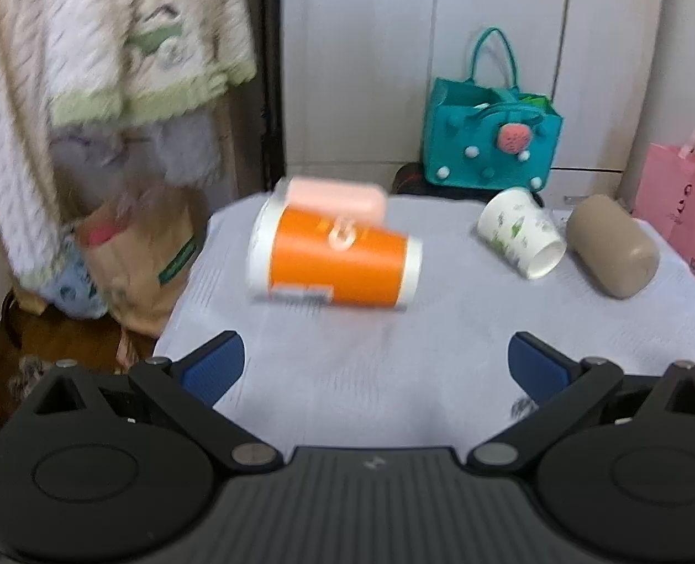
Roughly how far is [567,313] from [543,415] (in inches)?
13.28

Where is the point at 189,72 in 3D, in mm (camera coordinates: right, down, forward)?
(-267, -338, 582)

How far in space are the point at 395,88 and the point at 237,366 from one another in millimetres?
911

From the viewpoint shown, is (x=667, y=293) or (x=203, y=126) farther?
(x=203, y=126)

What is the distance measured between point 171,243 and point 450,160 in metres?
0.71

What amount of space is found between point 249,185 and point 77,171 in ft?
1.95

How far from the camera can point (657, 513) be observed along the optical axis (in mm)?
39

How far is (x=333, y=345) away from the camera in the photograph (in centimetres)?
33.0

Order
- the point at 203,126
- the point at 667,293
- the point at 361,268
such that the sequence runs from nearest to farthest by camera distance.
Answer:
the point at 361,268
the point at 667,293
the point at 203,126

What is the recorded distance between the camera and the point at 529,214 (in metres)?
0.39

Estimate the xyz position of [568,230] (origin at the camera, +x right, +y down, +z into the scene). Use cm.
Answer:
(25.3, -5.4, 42.4)

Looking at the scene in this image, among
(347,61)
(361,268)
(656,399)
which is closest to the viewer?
(656,399)

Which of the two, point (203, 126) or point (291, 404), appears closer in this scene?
point (291, 404)

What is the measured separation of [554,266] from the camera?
413 millimetres

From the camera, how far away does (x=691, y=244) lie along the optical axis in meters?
0.71

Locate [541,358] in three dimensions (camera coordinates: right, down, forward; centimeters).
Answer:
(5.9, 2.5, 11.5)

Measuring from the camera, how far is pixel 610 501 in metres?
0.04

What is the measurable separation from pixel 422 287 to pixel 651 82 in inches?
44.35

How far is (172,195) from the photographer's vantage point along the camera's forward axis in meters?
0.98

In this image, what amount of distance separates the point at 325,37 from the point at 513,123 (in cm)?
45.8

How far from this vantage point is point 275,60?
87.1cm

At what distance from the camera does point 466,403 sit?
0.941 feet

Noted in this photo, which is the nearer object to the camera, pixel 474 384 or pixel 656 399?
pixel 656 399
